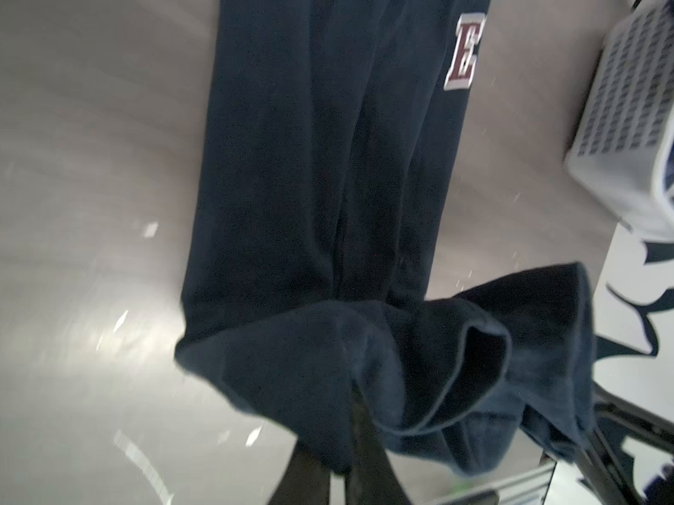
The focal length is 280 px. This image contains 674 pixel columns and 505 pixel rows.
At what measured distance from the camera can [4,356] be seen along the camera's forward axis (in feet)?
0.505

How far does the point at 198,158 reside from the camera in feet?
0.585

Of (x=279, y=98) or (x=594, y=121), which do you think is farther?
(x=594, y=121)

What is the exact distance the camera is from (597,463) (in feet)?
0.458

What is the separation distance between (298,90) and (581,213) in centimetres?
49.4

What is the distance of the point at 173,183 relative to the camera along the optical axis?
0.574ft

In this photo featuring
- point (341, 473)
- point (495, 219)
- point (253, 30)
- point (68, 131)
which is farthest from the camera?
point (495, 219)

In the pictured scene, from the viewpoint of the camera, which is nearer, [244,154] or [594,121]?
[244,154]

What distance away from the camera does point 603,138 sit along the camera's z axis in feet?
1.141

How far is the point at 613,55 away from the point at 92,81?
0.553m

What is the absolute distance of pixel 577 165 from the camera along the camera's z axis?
1.242 ft

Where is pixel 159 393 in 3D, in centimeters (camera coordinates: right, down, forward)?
(-12.3, 9.2, 19.8)

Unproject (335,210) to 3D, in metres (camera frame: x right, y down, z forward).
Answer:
(-0.001, -0.030, 0.211)

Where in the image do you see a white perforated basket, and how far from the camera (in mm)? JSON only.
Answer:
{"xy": [629, 109], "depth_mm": 327}

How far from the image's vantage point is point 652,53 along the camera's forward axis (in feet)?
1.041

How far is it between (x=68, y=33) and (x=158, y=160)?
67 mm

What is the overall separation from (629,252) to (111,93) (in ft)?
2.595

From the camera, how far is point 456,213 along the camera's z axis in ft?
1.007
